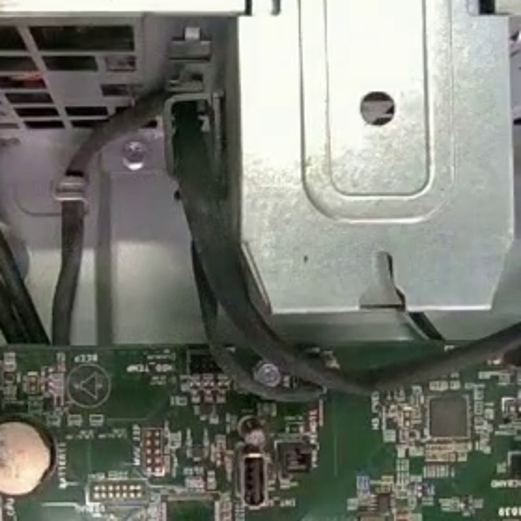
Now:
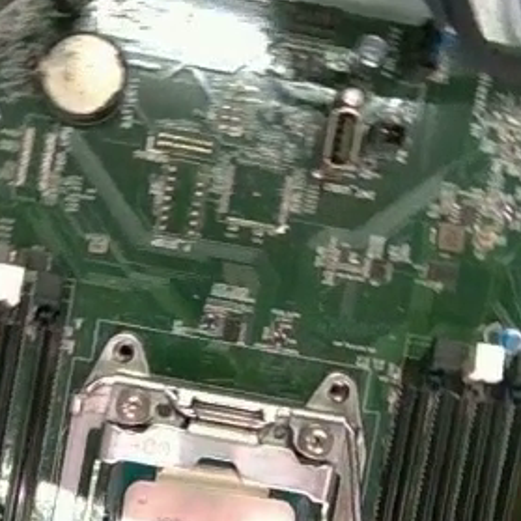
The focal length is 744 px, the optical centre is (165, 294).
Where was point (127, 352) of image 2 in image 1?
out of view
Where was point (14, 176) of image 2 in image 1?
out of view
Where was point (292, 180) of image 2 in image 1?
[219, 504]
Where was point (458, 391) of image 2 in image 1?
out of view
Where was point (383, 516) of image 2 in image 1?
out of view
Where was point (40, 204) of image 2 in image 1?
out of view
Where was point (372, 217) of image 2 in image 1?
out of view
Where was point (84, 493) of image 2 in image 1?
out of view
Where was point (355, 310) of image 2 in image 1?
out of view
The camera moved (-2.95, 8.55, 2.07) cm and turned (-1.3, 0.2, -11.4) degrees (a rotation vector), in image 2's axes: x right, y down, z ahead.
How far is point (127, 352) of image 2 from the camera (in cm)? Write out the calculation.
In image 1: out of view, so can't triangulate
Estimated depth ≈ 19.0 cm
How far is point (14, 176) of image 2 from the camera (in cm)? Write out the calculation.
In image 1: out of view, so can't triangulate
Estimated depth ≈ 18.9 cm
